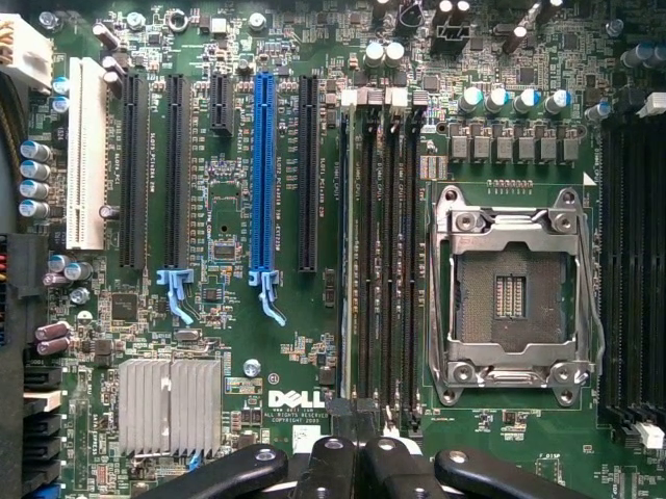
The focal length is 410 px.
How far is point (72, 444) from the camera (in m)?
0.195
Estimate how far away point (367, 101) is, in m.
0.180
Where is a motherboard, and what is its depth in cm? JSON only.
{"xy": [295, 207], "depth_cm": 19.6}
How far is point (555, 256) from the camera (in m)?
0.192
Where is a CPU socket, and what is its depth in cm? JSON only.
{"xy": [512, 316], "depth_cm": 19.2}
